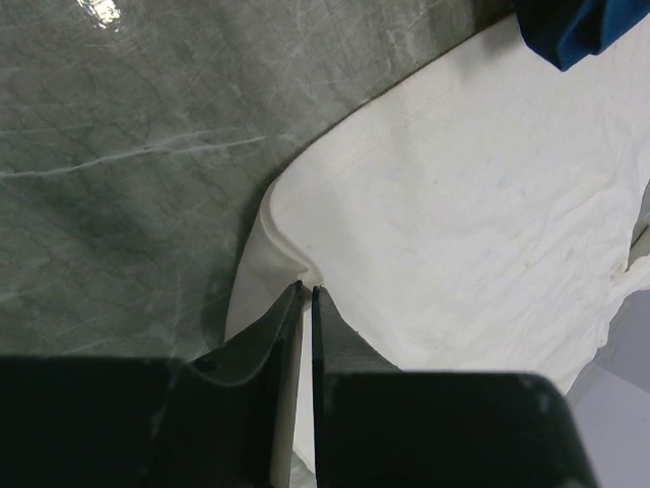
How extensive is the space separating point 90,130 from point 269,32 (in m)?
0.068

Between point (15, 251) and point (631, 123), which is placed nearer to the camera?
point (15, 251)

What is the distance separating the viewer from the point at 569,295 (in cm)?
47.0

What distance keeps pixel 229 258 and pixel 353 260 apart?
0.240 ft

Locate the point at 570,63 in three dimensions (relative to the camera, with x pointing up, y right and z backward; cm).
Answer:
(7.6, 10.2, -16.3)

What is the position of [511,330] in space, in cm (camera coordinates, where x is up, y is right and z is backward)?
(-8.6, 19.1, -40.2)

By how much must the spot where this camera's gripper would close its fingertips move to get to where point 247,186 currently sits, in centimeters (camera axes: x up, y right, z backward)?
(4.2, -2.5, -1.0)

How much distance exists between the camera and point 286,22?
5.57 inches

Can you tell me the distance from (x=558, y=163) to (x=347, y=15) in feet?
0.773

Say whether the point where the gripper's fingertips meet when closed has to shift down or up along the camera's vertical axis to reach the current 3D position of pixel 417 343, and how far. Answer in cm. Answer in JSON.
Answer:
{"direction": "down", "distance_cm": 5.4}

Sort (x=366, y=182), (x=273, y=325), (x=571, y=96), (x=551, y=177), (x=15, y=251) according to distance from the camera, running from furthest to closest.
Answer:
(x=551, y=177), (x=571, y=96), (x=366, y=182), (x=15, y=251), (x=273, y=325)

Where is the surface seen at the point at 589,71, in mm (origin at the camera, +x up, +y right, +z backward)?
(125, 190, -281)

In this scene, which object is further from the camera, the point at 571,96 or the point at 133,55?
the point at 571,96

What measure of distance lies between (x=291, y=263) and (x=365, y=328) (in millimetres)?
94

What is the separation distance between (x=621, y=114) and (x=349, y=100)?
0.308 metres

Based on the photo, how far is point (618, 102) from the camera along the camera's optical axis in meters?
0.330

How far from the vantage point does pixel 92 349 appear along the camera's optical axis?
0.149m

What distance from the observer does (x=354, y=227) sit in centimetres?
20.4

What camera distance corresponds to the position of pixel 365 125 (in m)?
0.181

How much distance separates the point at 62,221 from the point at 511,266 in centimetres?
32.5

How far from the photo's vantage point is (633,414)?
832 millimetres

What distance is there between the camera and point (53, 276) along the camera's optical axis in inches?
5.14

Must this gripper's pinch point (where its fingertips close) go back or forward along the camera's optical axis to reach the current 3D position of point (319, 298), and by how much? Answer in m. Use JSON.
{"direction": "back", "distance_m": 0.023}

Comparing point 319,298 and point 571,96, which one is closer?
point 319,298

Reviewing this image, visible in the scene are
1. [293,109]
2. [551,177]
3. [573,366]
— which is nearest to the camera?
[293,109]

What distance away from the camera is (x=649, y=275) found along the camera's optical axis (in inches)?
24.19

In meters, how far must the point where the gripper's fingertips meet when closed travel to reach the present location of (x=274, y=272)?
0.030
